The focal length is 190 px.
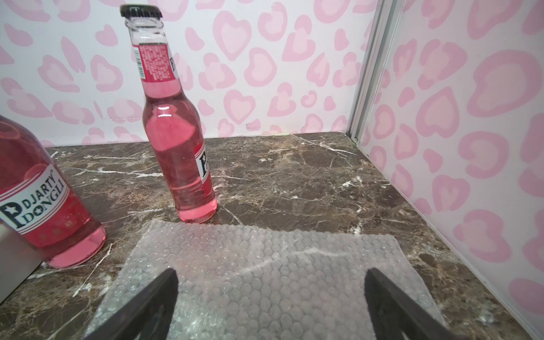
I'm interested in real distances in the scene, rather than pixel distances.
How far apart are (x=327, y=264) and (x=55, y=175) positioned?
282mm

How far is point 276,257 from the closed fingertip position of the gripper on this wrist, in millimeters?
127

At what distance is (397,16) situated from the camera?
36.3cm

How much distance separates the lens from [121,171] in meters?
0.340

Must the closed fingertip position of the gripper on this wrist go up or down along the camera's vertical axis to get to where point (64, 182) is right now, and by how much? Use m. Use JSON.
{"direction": "up", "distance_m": 0.040}

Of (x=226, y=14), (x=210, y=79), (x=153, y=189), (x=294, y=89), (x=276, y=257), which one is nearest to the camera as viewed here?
(x=276, y=257)

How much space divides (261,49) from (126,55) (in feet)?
0.868

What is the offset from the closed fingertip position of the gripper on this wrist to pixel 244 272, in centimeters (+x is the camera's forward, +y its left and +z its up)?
(10.7, 2.8, -5.0)

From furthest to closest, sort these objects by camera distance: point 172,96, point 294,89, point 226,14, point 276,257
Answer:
point 294,89, point 226,14, point 276,257, point 172,96

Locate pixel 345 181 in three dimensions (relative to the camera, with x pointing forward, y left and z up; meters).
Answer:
(0.328, -0.129, -0.018)

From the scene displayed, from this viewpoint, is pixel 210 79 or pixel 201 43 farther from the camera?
pixel 210 79

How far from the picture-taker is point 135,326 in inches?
2.62

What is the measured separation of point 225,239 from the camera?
228mm

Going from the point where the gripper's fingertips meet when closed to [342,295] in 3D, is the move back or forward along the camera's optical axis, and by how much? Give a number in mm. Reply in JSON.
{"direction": "forward", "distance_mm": 91}

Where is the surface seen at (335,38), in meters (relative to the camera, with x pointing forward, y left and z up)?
(0.398, -0.136, 0.259)

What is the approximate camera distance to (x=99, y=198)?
29.0 centimetres

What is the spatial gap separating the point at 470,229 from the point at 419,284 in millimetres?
162

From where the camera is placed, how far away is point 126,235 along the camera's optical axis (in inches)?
9.45

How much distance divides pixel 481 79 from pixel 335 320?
0.336 meters

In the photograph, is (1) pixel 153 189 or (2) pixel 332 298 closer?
(2) pixel 332 298

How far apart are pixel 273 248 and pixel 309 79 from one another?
14.23 inches

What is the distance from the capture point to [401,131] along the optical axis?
0.382 metres

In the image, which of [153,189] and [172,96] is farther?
[153,189]

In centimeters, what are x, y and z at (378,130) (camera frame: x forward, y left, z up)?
(44.0, -25.1, 8.7)

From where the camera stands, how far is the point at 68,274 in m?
0.203

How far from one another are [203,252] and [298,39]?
0.404 metres

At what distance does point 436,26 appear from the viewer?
11.86 inches
